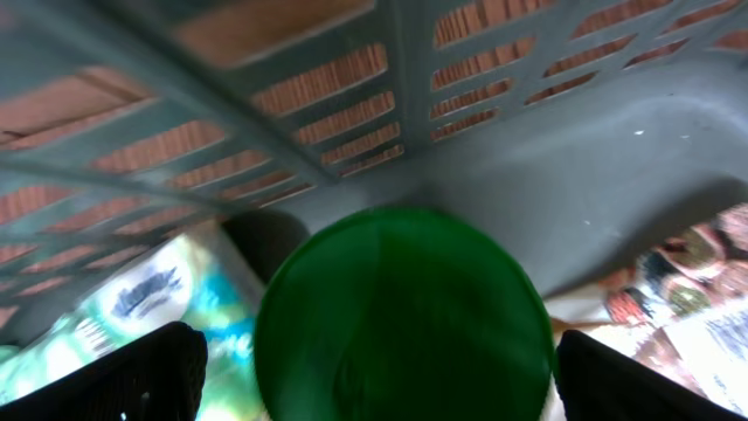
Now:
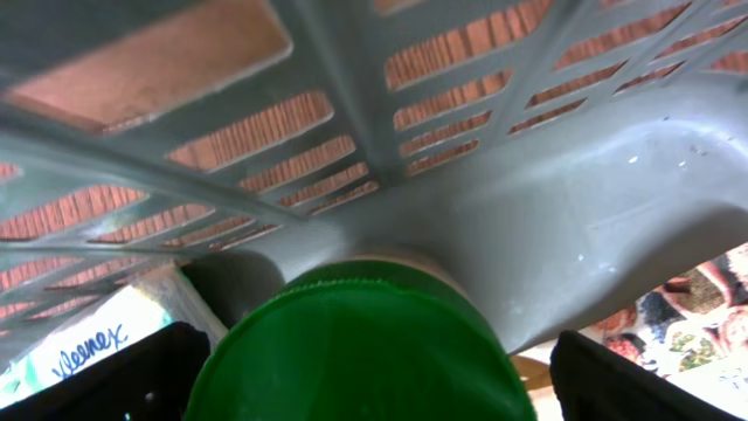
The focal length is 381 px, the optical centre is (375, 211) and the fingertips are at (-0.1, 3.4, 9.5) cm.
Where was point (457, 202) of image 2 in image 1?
[473, 170]
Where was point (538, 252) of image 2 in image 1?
[547, 217]
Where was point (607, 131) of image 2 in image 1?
[615, 105]
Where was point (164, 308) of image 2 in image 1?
[210, 257]
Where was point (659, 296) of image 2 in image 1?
[659, 255]
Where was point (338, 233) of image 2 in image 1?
[364, 196]
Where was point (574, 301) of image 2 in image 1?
[580, 262]
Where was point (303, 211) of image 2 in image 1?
[336, 171]
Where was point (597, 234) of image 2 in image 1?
[603, 201]
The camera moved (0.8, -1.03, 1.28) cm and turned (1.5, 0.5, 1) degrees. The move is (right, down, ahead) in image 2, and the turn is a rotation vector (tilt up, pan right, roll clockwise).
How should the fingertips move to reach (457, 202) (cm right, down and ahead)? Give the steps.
Same point in image 1: (473, 170)
Lens distortion: small
Without the rotation = (473, 170) rotated by (-1.5, -0.5, -1) degrees = (469, 178)
Shift in y = 178 − 202 = -24 px
Pixels from centre = 178 − 211 = -33 px
Depth = (focal length × move down − pixels from centre × move ahead) / shift = (381 × (-1.03) − (-33) × 1.28) / (-24) = (-392.43 − (-42.24)) / (-24) = -350.19 / (-24) = 14.6 cm
Right of the camera = (x − centre x) × depth / focal length = (457 − 375) × 14.6 / 381 = 3.1 cm
Down from the camera = (y − centre y) × depth / focal length = (202 − 211) × 14.6 / 381 = -0.3 cm
From the fingertips = (right, down, depth) − fingertips = (3.1, -0.3, 14.6) − (-0.1, 3.4, 9.5) = (3.2, -3.7, 5.1) cm
Between the fingers? no
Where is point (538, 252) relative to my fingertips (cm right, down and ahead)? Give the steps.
Same point in image 1: (547, 217)
Lens distortion: small
Without the rotation = (547, 217) rotated by (-1.5, -0.5, -1) degrees = (543, 224)
Shift in y = 224 − 252 = -28 px
Pixels from centre = 224 − 211 = 13 px
Depth = (focal length × move down − pixels from centre × move ahead) / shift = (381 × (-1.03) − 13 × 1.28) / (-28) = (-392.43 − 16.64) / (-28) = -409.07 / (-28) = 14.6 cm
Right of the camera = (x − centre x) × depth / focal length = (538 − 375) × 14.6 / 381 = 6.2 cm
Down from the camera = (y − centre y) × depth / focal length = (252 − 211) × 14.6 / 381 = 1.6 cm
From the fingertips = (right, down, depth) − fingertips = (6.2, 1.6, 14.6) − (-0.1, 3.4, 9.5) = (6.3, -1.8, 5.1) cm
Between the fingers? no
